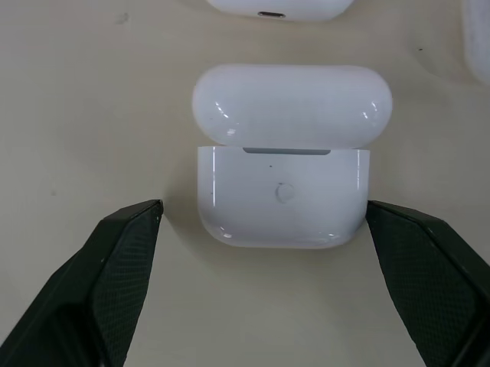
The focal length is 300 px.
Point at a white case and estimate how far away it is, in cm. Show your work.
Location: (283, 195)
Edges: (290, 247), (293, 66)
Size in pixels = sqrt((293 - 290)^2 + (247 - 66)^2) = 181 px
Physical size: about 5.0 cm
Distance = focal length * physical size / size in pixels = 300 * 5.0 / 181 = 8.3 cm
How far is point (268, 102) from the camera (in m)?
0.071
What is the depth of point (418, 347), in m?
0.071
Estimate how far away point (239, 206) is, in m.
0.086
